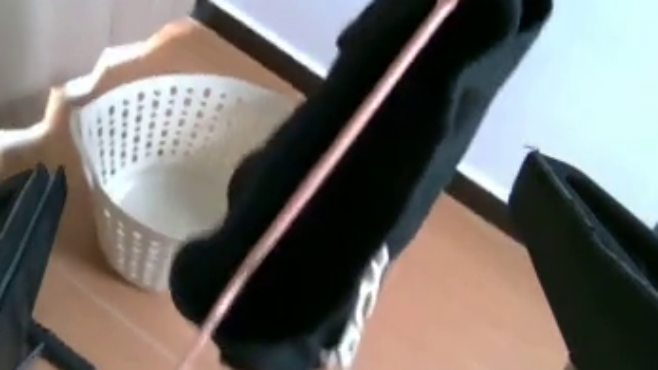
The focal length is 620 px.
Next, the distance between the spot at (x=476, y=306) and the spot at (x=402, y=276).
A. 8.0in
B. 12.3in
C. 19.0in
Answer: A
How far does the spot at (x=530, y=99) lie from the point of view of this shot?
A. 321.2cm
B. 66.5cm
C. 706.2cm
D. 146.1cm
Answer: D
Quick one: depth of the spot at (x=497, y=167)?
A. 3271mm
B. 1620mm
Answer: B
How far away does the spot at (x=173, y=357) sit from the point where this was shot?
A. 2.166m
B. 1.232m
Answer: B
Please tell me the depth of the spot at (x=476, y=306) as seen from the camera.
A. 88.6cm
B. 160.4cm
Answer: B
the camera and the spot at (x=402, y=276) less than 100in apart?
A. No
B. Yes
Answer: B
